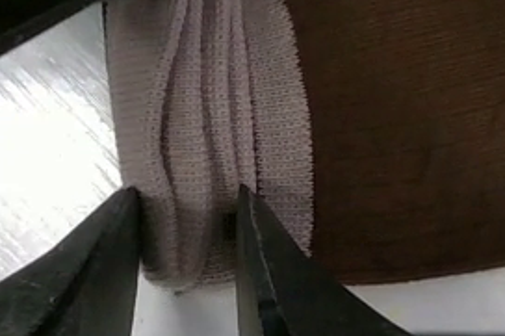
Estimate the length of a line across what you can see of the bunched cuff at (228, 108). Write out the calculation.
Actual size ≈ 4.0 cm
Edges: (115, 131), (305, 94)
Size in the image = √((305 − 115)² + (131 − 94)²) = 194 px
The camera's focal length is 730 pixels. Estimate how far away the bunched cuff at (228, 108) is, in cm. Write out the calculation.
Depth = focal length × actual size / size in the image = 730 × 4.0 / 194 = 15.1 cm
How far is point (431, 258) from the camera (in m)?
0.149
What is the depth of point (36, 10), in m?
0.102
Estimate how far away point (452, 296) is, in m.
0.154
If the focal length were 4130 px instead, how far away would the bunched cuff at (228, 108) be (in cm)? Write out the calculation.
Depth = focal length × actual size / size in the image = 4130 × 4.0 / 194 = 85.2 cm
